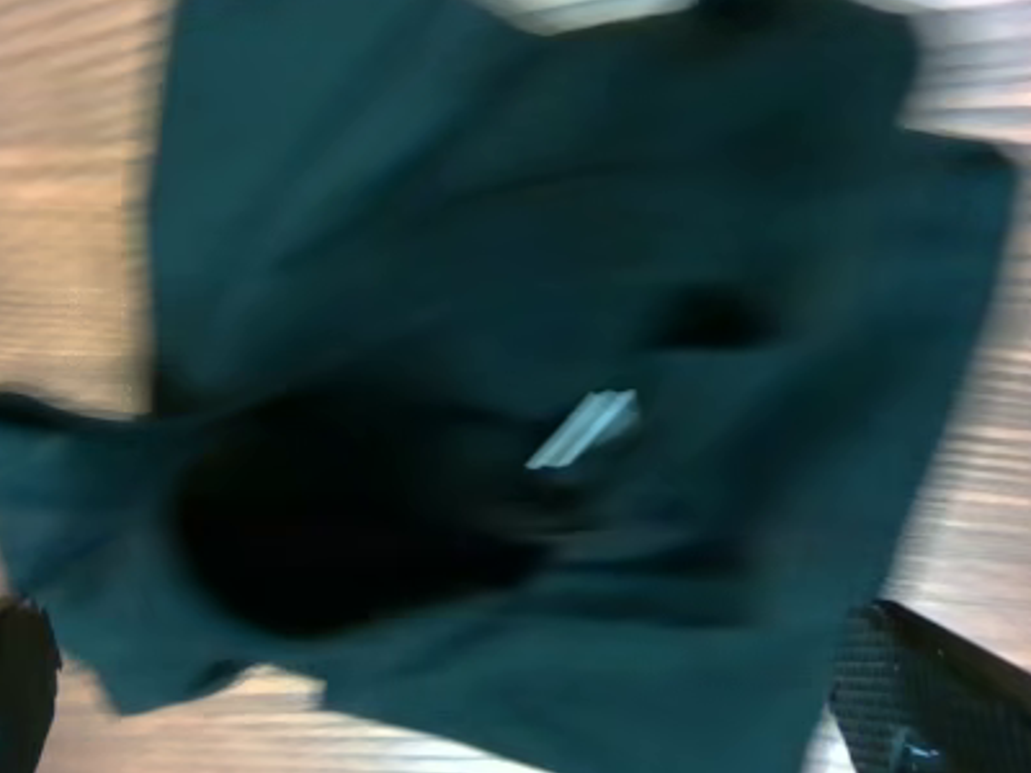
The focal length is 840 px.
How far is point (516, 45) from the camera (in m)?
0.216
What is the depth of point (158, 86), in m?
0.249
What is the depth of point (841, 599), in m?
0.230
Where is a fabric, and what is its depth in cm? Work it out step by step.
Pixel: (493, 220)
Endpoints: (153, 285), (942, 426)
Apparent size = √((942 − 153)² + (426 − 285)²) = 801 px
Physical size ≈ 23.0 cm
Depth = focal length × physical size / apparent size = 840 × 23.0 / 801 = 24.1 cm
